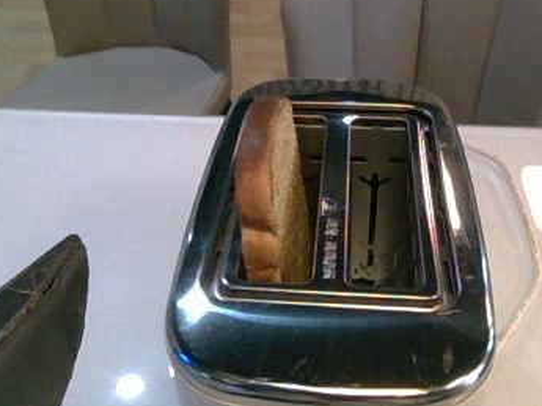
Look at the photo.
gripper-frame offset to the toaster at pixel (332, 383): 0.008 m right / 0.150 m down / 0.092 m forward
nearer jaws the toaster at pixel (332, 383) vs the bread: the toaster
